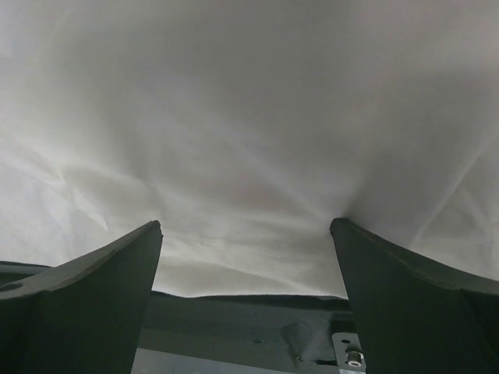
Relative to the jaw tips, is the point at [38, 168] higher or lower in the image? higher
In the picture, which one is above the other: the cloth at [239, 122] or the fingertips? the cloth at [239, 122]
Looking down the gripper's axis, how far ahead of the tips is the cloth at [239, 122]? approx. 0.015 m
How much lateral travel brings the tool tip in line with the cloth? left: 0.003 m
